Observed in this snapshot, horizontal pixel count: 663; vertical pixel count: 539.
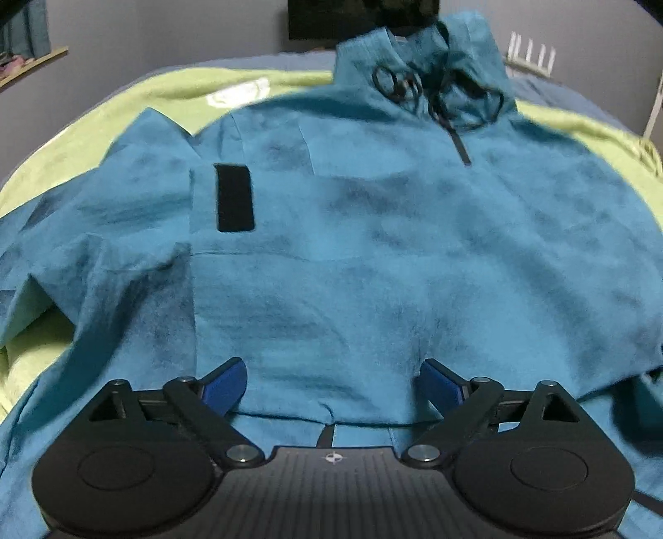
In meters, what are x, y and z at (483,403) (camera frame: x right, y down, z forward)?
(0.046, 0.035, 0.082)

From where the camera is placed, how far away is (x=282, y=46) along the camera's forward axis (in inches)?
57.52

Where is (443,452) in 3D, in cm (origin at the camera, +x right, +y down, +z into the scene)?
(2.5, 3.8, 6.0)

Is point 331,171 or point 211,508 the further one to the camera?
point 331,171

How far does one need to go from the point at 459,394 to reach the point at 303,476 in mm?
73

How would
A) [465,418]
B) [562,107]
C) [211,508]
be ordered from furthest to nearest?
[562,107]
[465,418]
[211,508]

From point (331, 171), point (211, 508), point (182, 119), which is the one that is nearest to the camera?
point (211, 508)

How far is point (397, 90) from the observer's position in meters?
0.404

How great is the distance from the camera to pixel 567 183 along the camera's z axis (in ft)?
1.057

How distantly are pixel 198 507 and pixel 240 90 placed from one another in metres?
0.637

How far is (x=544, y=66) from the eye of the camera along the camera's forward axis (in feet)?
3.606

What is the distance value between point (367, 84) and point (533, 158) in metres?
0.282

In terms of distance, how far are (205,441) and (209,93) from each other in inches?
25.02

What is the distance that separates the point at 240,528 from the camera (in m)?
0.038

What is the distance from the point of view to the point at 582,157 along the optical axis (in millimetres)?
360

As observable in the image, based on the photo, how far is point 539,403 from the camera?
7.5cm

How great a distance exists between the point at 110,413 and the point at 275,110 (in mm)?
423

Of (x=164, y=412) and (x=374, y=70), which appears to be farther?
(x=374, y=70)

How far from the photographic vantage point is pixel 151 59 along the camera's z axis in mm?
1469

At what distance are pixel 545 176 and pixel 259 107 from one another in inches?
16.30

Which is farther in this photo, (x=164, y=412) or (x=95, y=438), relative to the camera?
(x=164, y=412)

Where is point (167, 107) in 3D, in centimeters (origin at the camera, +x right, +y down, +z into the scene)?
(-30.9, -33.6, 43.8)

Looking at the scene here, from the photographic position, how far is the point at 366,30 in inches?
47.88
